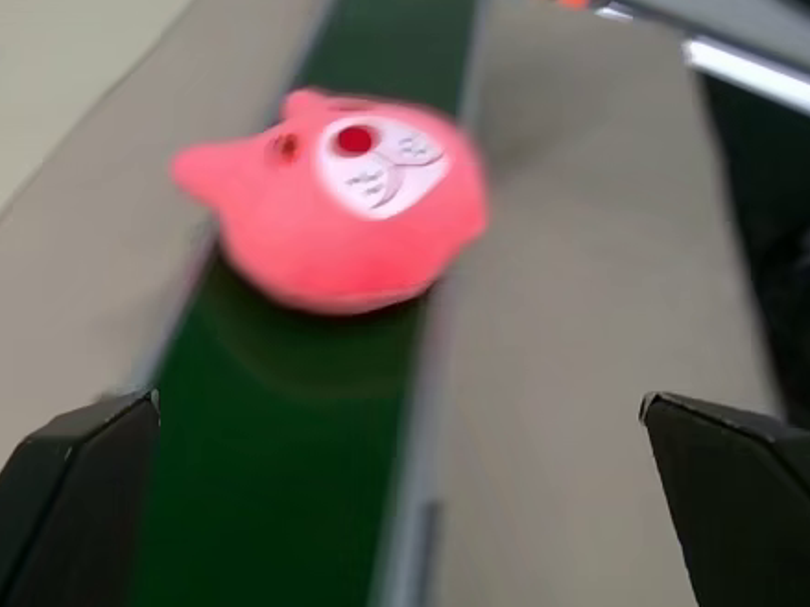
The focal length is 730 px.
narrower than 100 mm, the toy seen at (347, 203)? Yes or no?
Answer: Yes
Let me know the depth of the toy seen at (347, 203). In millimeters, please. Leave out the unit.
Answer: 208
